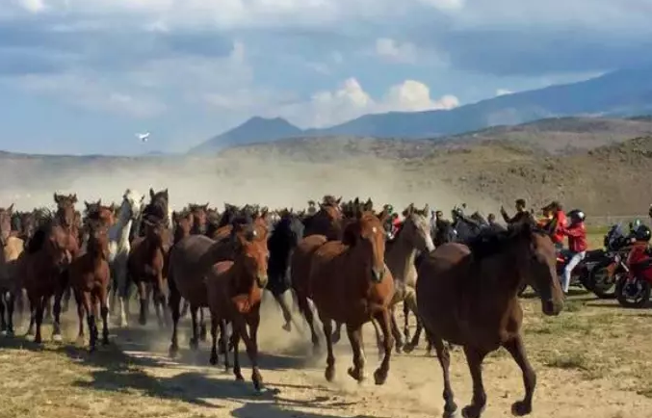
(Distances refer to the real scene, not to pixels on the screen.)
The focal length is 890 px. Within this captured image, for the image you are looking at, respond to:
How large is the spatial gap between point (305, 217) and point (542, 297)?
34.1ft

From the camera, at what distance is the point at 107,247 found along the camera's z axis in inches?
605

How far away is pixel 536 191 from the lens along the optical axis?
77991mm

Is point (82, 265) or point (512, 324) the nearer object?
point (512, 324)

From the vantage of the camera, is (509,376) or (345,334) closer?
(509,376)

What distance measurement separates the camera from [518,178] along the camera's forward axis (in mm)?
80852

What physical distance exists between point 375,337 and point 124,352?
467 cm

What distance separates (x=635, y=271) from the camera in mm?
19769

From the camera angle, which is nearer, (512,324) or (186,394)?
(512,324)

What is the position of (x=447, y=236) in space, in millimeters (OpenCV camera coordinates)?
(2457, 556, 18287)

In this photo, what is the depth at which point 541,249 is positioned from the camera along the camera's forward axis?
888 cm

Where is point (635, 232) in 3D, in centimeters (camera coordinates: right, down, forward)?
(731, 55, 2155)

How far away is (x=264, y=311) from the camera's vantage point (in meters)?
18.3

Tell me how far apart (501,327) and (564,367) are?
4494mm

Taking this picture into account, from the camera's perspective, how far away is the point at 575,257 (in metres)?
21.6

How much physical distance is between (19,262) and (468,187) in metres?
66.3

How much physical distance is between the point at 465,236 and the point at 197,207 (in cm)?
630

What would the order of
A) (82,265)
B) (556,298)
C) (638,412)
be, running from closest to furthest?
(556,298) < (638,412) < (82,265)

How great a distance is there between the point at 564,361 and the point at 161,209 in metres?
9.08

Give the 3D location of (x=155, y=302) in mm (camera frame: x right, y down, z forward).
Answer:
(-3360, 1850, 17436)

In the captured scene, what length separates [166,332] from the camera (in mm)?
17510

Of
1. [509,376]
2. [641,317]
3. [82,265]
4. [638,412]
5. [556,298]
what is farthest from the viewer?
[641,317]

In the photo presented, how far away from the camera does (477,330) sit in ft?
30.4
